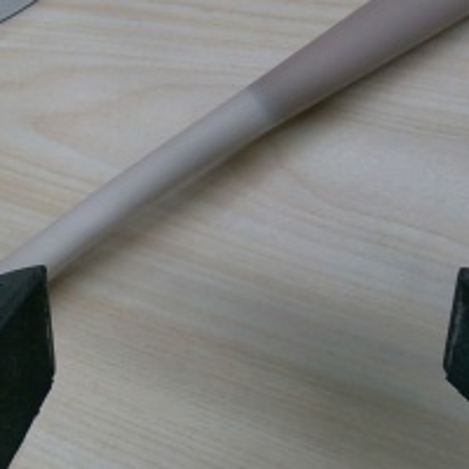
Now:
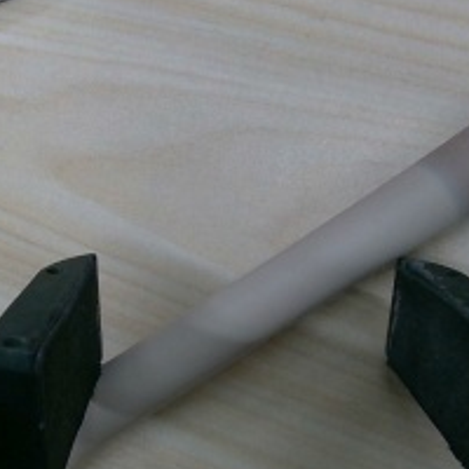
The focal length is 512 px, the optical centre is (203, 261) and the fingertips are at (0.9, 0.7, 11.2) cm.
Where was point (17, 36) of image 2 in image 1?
[12, 41]
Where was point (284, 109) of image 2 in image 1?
[182, 71]
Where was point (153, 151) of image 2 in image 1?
[96, 106]
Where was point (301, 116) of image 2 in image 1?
[192, 75]
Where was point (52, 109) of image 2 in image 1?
[33, 85]
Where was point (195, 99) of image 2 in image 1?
[124, 71]
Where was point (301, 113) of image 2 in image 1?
[192, 73]
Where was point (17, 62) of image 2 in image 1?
[11, 58]
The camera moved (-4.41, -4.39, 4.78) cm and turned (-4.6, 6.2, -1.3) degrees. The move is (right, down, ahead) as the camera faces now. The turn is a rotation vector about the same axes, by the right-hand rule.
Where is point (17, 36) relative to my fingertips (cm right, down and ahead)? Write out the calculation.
Same point in image 1: (12, 41)
Lens distortion: small
Corrected for the turn = (12, 41) rotated by (4.6, -6.2, 1.3) degrees = (-57, -27)
Shift in x = -57 − 17 = -74 px
Pixels from centre = -57 − 203 = -260 px
Depth = (focal length × move right − pixels from centre × move ahead) / shift = (512 × (-4.41) − (-260) × 4.78) / (-74) = (-2257.92 − (-1242.8)) / (-74) = -1015.12 / (-74) = 13.7 cm
Right of the camera = (x − centre x) × depth / focal length = (17 − 203) × 13.7 / 512 = -5.0 cm
Down from the camera = (y − centre y) × depth / focal length = (36 − 261) × 13.7 / 512 = -6.0 cm
From the fingertips = (right, down, depth) − fingertips = (-5.0, -6.0, 13.7) − (0.9, 0.7, 11.2) = (-5.9, -6.7, 2.5) cm
If I closed now, would that point be between the fingertips? no
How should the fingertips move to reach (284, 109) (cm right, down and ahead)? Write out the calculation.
Same point in image 1: (182, 71)
Lens distortion: small
Corrected for the turn = (182, 71) rotated by (4.6, -6.2, 1.3) degrees = (129, 19)
Shift in x = 129 − 284 = -155 px
Pixels from centre = 129 − 203 = -74 px
Depth = (focal length × move right − pixels from centre × move ahead) / shift = (512 × (-4.41) − (-74) × 4.78) / (-155) = (-2257.92 − (-353.72)) / (-155) = -1904.2 / (-155) = 12.3 cm
Right of the camera = (x − centre x) × depth / focal length = (284 − 203) × 12.3 / 512 = 1.9 cm
Down from the camera = (y − centre y) × depth / focal length = (109 − 261) × 12.3 / 512 = -3.7 cm
From the fingertips = (right, down, depth) − fingertips = (1.9, -3.7, 12.3) − (0.9, 0.7, 11.2) = (1.0, -4.4, 1.1) cm
If I closed now, would that point be between the fingertips? no
